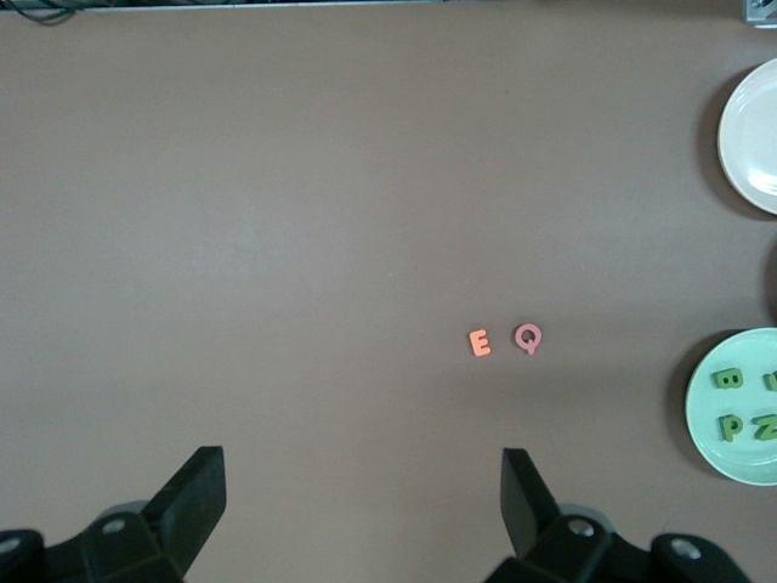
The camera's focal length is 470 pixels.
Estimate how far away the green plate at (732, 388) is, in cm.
60.4
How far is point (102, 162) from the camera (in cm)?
61.3
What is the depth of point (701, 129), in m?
0.600
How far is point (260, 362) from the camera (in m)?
0.619
